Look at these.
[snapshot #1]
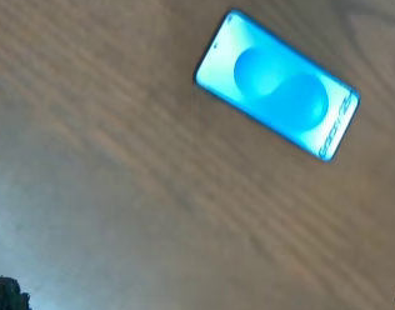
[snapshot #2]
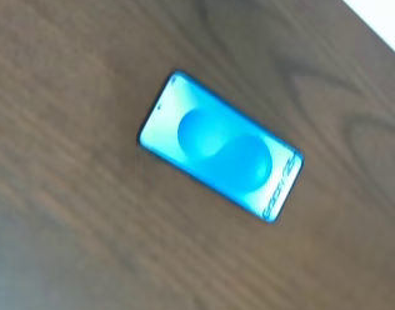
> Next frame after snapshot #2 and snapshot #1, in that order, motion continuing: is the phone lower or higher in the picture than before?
higher
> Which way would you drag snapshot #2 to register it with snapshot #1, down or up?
up
